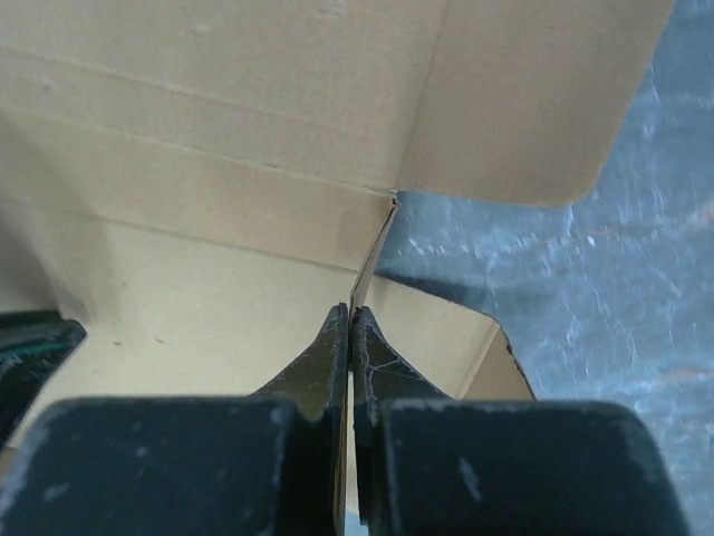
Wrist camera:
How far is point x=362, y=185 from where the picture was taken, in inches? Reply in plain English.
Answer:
The camera is 6.9 in from point x=362, y=185.
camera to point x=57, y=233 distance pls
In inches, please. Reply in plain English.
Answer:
7.7 in.
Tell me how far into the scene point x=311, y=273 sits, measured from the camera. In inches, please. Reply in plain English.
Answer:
Roughly 7.8 in.
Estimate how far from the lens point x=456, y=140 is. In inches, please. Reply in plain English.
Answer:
Roughly 6.6 in from the viewpoint.
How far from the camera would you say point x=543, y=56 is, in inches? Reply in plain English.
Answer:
Point x=543, y=56 sits about 6.0 in away.
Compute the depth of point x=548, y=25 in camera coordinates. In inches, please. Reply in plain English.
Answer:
Depth: 5.8 in.
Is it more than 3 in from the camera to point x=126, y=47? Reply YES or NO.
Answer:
YES
